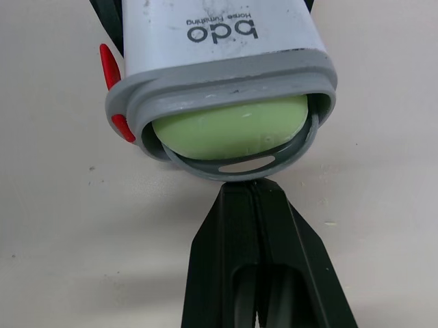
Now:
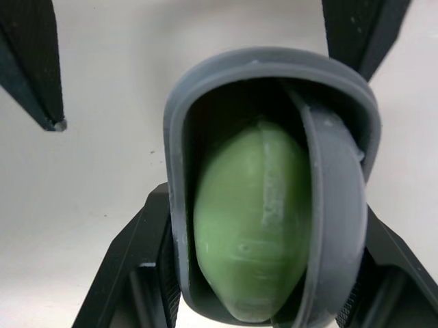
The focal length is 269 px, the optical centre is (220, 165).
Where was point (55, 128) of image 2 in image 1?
moved
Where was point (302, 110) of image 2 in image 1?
moved
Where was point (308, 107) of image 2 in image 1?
moved
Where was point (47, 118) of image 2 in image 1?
moved
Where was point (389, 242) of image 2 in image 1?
on the gripper
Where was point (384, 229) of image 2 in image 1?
on the gripper
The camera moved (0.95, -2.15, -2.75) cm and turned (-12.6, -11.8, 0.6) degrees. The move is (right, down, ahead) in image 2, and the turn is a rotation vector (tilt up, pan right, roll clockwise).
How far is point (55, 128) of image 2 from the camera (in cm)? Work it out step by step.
In image 1: it moved, so can't triangulate
Estimated depth: about 6.5 cm
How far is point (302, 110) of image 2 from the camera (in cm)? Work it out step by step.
In image 1: it moved, so can't triangulate
Estimated depth: about 5.4 cm
